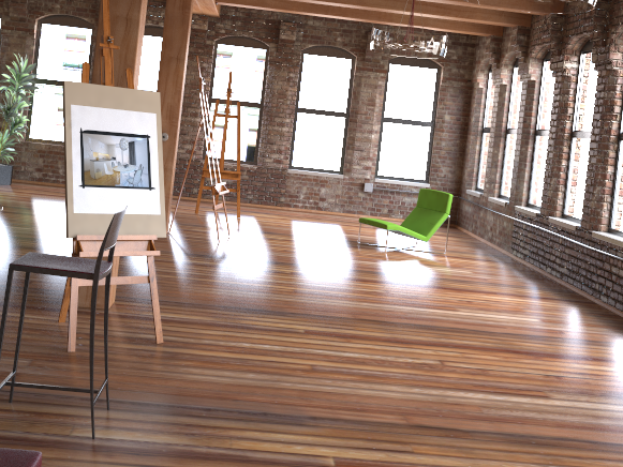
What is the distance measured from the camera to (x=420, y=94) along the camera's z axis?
16200 mm

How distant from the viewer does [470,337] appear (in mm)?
7236

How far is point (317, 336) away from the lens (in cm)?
672

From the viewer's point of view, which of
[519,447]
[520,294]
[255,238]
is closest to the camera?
[519,447]

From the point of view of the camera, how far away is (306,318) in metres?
7.29

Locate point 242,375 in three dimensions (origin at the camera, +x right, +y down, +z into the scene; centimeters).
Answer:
(-39, 80, 553)

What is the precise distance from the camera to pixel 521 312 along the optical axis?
860 centimetres

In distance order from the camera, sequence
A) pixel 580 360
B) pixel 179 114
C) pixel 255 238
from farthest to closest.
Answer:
pixel 255 238, pixel 179 114, pixel 580 360

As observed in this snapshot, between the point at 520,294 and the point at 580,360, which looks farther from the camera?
the point at 520,294

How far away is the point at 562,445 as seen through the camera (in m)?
4.88

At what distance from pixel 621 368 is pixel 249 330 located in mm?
2614

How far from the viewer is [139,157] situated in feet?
19.8

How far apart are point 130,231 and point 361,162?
34.2ft

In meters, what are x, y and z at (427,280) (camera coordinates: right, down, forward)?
(1.20, 0.48, 9.90)

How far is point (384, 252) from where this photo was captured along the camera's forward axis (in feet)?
38.8

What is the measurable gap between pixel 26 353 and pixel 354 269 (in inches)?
199

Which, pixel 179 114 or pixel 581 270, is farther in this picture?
pixel 179 114

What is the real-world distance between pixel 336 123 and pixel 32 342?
429 inches

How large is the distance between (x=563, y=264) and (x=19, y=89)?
8.91 metres

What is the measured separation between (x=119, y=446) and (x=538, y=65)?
976 centimetres

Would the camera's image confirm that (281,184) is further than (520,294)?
Yes

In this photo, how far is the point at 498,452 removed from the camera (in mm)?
4654

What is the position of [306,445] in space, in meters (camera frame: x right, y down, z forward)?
(-0.02, 0.96, 4.47)
